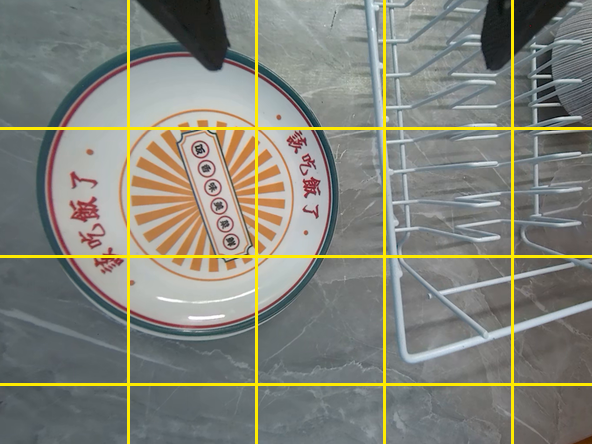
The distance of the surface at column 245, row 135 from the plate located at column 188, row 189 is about 5 centimeters.
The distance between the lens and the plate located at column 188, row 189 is 22 centimeters.
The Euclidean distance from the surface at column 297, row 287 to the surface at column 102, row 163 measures 15 centimeters.
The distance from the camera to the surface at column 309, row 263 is 22 centimeters.
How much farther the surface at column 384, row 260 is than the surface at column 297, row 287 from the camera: 5 centimeters.
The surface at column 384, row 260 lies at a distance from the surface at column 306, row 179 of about 11 centimeters.
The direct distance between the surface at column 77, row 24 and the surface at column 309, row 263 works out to 22 centimeters.
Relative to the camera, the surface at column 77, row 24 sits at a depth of 24 centimeters.
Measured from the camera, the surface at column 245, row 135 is 22 centimeters away.
